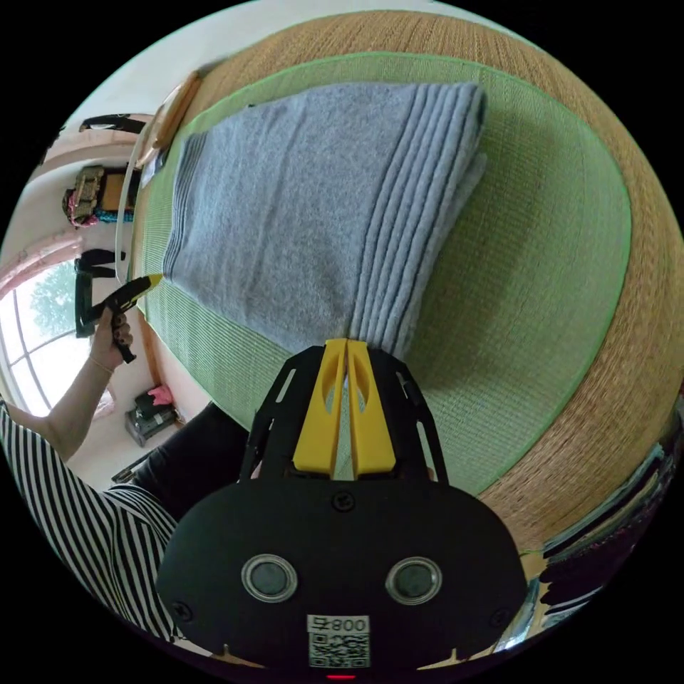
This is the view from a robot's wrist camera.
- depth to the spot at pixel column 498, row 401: 15.1 centimetres
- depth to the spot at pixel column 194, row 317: 33.1 centimetres
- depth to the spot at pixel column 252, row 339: 25.6 centimetres
